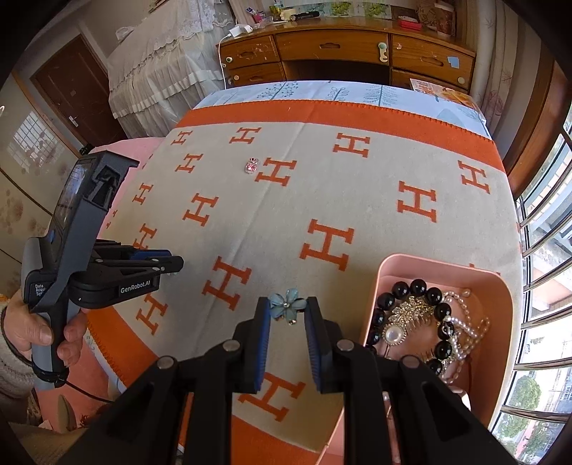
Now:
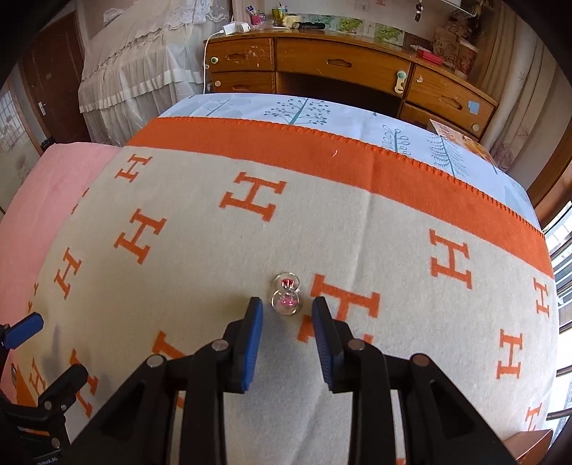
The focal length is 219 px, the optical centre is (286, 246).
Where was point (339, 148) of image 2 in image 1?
[292, 106]
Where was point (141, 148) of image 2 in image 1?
[185, 128]
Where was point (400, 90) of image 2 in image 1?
[385, 59]
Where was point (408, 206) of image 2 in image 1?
[327, 125]
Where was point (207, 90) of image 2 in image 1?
[229, 84]
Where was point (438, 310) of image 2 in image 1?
[334, 166]
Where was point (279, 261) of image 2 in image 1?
[251, 156]
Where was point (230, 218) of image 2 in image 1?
[233, 146]
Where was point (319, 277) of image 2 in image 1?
[268, 158]
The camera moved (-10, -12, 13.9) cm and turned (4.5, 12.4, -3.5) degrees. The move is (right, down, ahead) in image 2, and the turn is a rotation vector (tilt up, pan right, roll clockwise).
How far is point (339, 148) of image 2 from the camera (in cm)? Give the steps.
Match in image 1: (292, 106)
Lens distortion: too large to triangulate
Estimated depth ≈ 20.4 cm
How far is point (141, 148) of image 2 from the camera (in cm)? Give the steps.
Match in image 1: (185, 128)
Lens distortion: too large to triangulate
Estimated depth ≈ 22.6 cm
